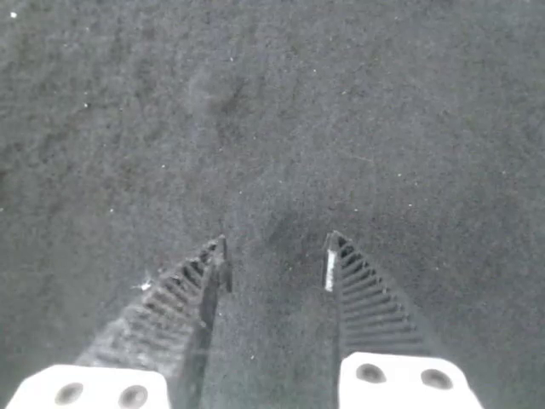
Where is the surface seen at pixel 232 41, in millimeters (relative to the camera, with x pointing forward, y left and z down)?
(147, 14, -60)

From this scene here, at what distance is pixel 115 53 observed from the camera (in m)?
0.148

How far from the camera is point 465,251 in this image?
0.144 metres

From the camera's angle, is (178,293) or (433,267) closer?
(178,293)

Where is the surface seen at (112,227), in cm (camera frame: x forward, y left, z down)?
(14.7, 5.9, 1.1)

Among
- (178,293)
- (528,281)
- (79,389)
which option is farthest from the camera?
(528,281)

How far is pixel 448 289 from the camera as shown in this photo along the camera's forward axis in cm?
14.4

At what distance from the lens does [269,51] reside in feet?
0.481

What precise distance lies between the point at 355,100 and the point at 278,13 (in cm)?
4.4

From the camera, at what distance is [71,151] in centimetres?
14.8

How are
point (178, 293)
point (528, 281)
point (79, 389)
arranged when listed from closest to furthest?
1. point (79, 389)
2. point (178, 293)
3. point (528, 281)

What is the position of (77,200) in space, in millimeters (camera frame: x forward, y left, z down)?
(147, 72, 1)

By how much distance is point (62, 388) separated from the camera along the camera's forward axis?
0.070 m

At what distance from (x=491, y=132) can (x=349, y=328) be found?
100mm

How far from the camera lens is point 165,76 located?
0.147 metres

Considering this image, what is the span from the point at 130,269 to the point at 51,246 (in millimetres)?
32

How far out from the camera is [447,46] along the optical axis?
14.5cm

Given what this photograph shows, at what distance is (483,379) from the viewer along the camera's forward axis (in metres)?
0.142

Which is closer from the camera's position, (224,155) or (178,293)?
(178,293)

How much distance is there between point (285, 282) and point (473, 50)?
0.364ft

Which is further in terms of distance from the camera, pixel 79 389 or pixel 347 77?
pixel 347 77

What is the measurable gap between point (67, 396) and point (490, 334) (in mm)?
139

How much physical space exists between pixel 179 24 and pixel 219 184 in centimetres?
6.3
